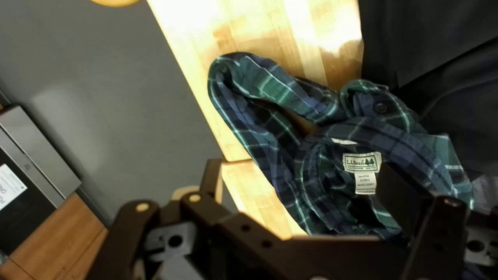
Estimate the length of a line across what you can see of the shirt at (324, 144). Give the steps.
Physical span ≈ 17.6 cm
Edge pixels: (270, 183), (393, 96)
Span in pixels = √((393 - 270)² + (183 - 96)²) = 151 px
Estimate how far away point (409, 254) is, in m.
0.078
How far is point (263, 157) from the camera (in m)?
0.372
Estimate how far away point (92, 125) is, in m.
2.059
